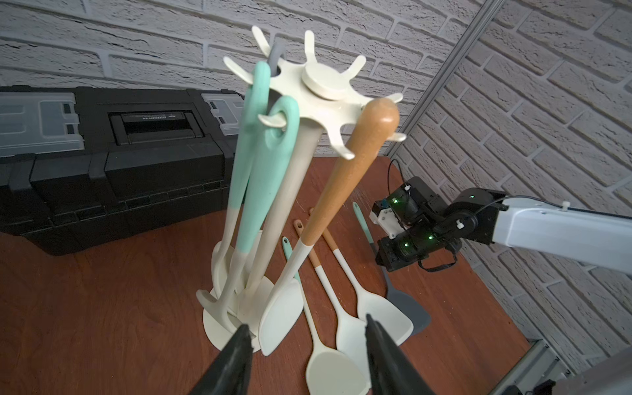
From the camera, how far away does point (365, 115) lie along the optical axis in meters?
0.105

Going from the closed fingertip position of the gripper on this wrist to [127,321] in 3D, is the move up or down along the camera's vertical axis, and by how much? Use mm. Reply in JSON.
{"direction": "down", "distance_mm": 124}

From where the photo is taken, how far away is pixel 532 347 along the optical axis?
1.905 feet

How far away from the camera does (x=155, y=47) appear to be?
1.390ft

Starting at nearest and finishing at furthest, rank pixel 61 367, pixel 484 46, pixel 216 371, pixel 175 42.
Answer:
pixel 216 371, pixel 61 367, pixel 175 42, pixel 484 46

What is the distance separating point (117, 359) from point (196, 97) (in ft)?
1.425

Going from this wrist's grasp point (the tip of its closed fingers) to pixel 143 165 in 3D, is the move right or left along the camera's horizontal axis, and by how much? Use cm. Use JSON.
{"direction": "left", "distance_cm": 25.1}

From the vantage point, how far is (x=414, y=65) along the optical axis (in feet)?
2.224

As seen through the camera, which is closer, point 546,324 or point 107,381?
point 107,381

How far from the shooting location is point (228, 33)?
17.74 inches

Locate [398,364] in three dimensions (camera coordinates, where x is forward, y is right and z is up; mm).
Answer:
(67, 26, -45)

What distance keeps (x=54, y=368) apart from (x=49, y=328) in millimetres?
54

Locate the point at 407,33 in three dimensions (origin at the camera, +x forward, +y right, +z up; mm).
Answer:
(591, 258, 427)

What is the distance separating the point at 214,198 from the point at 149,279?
0.174 m

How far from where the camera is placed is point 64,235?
1.101 ft

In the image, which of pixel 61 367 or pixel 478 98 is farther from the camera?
pixel 478 98

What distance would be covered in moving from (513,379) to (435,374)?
0.694ft

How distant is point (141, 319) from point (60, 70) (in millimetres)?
438

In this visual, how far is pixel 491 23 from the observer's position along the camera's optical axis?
2.029ft

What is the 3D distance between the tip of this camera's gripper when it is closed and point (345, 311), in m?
0.413

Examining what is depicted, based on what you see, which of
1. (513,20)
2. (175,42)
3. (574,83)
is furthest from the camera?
(513,20)

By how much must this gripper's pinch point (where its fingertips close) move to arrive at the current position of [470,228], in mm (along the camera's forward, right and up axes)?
(244, 245, 15)

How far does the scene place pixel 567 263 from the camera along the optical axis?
1.778 ft

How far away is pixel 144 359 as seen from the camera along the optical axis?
33.2 cm

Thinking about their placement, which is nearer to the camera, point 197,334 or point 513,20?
point 197,334

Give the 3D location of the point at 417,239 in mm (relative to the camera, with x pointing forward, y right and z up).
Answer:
(426, 204, -65)

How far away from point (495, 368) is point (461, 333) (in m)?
0.091
